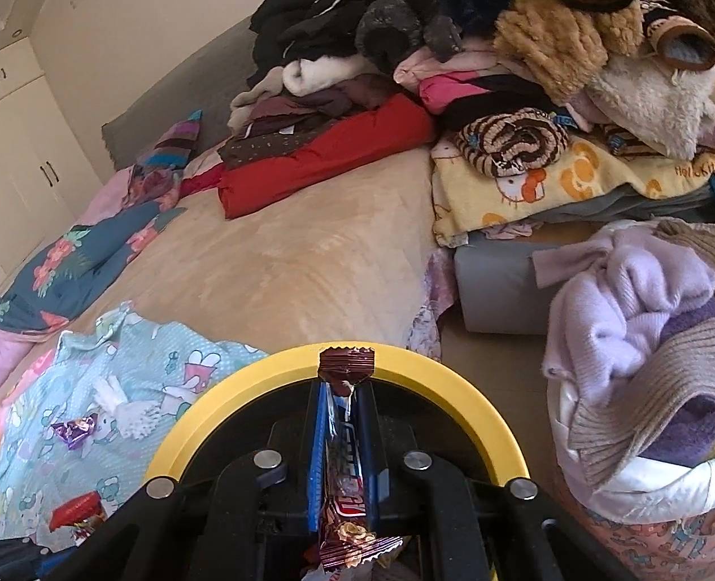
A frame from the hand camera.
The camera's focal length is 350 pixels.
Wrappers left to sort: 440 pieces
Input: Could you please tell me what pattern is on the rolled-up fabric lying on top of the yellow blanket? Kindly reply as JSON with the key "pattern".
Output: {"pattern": "brown, black and cream animal-print stripes"}
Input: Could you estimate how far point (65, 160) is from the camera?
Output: Measured from the camera, point (65, 160) is 2032 mm away.
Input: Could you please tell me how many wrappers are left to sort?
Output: 440 pieces
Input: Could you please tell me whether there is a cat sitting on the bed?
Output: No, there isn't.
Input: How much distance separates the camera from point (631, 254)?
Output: From the viewpoint of this photo, point (631, 254) is 331 mm away.
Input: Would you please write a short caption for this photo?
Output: Gripper holding a wrapper over a bin
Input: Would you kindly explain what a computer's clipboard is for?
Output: It temporarily holds copied or cut content so that it can be pasted elsewhere.
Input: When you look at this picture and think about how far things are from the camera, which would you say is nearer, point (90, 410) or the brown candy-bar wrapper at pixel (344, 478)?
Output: Comparing point (90, 410) with the brown candy-bar wrapper at pixel (344, 478), the nearer to the camera is the brown candy-bar wrapper at pixel (344, 478).
